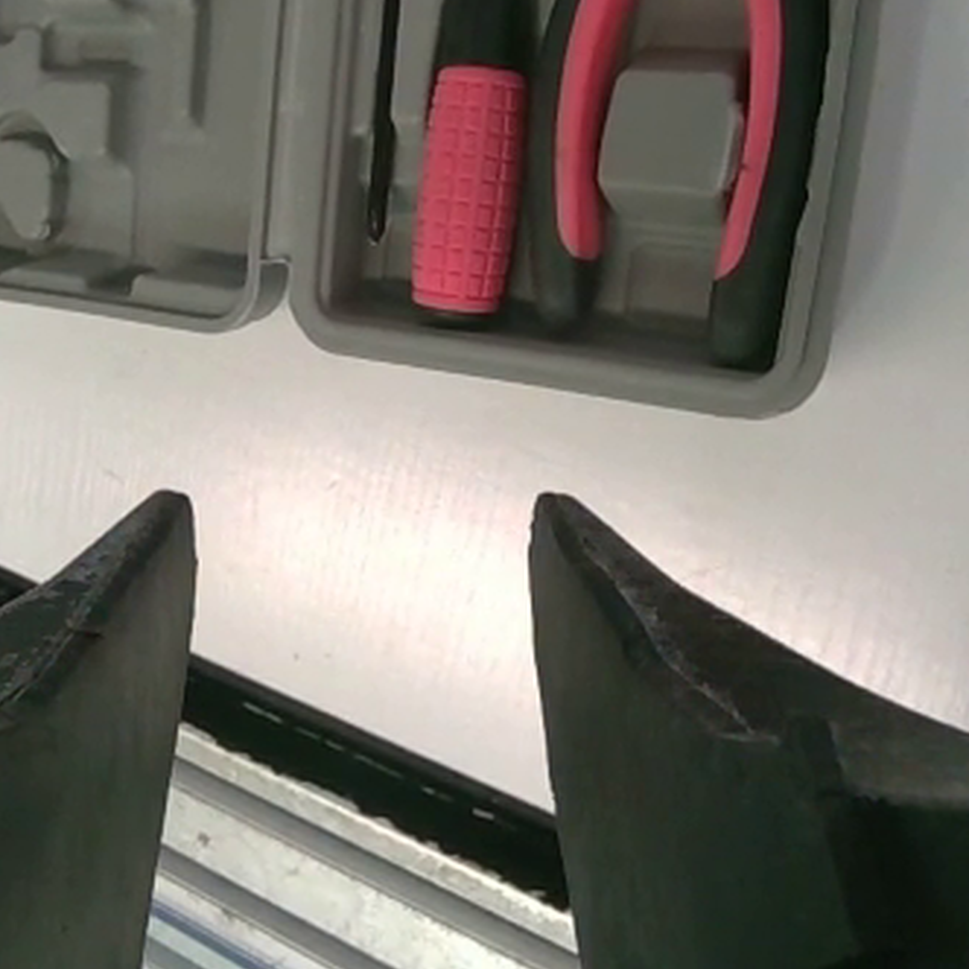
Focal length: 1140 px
the trays at pixel x=100, y=287 L-R distance from jaws	0.07 meters to the left
viewer distance to the trays at pixel x=100, y=287	0.31 meters
